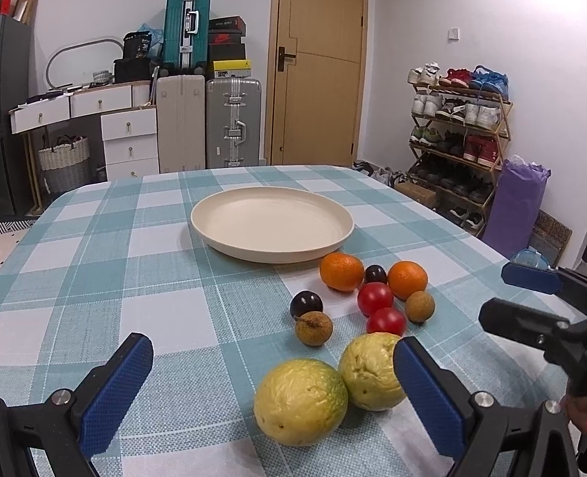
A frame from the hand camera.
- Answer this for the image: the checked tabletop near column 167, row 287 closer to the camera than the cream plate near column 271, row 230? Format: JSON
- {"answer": true}
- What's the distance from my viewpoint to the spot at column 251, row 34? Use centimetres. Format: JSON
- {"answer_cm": 219.4}
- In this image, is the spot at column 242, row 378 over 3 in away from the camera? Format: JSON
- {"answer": true}
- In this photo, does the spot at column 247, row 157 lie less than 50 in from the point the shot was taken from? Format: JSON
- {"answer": false}
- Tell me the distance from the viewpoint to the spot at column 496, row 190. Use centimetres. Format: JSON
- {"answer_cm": 151.7}
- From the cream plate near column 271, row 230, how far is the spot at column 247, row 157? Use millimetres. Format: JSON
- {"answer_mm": 1760}
